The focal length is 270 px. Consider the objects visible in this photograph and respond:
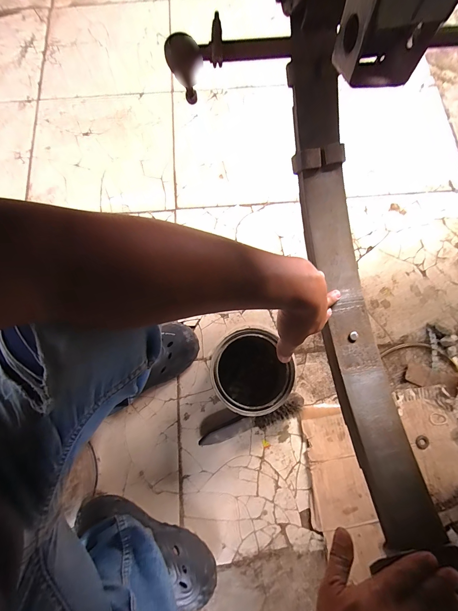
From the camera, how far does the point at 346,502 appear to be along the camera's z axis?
0.577m

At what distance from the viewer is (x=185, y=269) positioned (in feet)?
0.683

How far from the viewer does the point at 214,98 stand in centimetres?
82.9

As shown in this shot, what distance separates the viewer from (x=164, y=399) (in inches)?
24.26

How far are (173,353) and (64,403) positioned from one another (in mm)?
327

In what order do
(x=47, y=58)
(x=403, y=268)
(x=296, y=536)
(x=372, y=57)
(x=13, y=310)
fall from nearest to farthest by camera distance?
(x=13, y=310), (x=372, y=57), (x=296, y=536), (x=403, y=268), (x=47, y=58)

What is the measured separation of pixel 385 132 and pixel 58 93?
92.3cm

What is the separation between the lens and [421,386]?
2.012ft

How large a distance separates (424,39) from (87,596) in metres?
0.647

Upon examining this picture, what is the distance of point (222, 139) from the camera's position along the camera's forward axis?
772 mm

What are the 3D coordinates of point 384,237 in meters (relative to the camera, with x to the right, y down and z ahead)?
(0.407, -0.177, 0.717)

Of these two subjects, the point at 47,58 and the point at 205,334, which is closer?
the point at 205,334

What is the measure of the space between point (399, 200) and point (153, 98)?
0.747 metres

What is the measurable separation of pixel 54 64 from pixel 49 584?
1.160 metres

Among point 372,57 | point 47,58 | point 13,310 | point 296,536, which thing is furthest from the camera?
point 47,58

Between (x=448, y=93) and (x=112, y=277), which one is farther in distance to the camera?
(x=448, y=93)

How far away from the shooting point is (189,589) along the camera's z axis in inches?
19.08

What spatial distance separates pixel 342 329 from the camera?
406 millimetres

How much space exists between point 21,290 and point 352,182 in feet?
2.585

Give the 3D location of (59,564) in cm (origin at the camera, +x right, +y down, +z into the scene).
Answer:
(-19.5, 29.8, 31.6)

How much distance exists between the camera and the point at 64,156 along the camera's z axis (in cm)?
72.8

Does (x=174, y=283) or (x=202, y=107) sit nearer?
(x=174, y=283)

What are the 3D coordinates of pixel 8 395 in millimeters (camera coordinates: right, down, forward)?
(-198, 81, 247)
